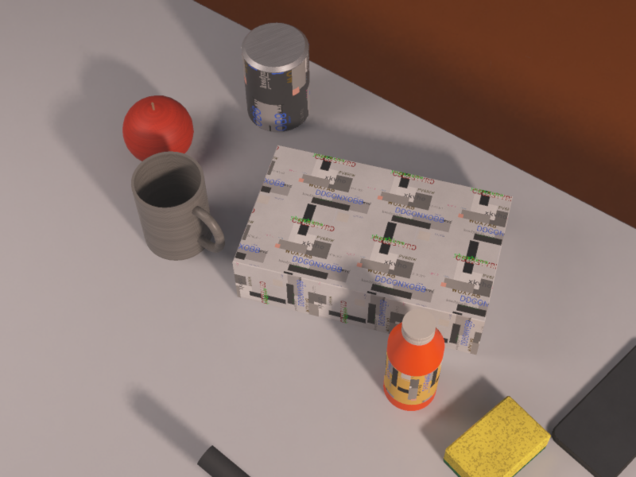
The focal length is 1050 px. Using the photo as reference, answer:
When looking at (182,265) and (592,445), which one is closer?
(592,445)

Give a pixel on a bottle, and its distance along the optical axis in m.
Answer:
(413,361), 0.949 m

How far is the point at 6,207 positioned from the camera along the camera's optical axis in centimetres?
116.7

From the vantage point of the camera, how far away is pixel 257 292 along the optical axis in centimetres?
108.1

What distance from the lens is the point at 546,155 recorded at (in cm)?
226.7

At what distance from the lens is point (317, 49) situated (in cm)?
244.3

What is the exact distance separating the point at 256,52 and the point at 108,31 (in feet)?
0.870

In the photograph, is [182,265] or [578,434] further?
[182,265]

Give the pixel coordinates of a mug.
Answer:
[182, 221]

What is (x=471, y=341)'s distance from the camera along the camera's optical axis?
1.041 meters

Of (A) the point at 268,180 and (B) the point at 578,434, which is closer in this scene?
(B) the point at 578,434

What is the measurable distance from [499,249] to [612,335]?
150 mm

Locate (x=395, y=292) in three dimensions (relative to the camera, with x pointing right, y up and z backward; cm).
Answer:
(7.5, -5.3, -102.1)

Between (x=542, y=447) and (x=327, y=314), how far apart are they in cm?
25.0

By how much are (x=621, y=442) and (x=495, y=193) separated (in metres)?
0.276

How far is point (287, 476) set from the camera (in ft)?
3.257

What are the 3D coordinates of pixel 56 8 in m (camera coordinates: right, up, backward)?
(-0.332, 0.293, -1.337)

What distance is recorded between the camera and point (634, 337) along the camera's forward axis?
107.1 centimetres

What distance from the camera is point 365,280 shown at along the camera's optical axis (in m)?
1.029
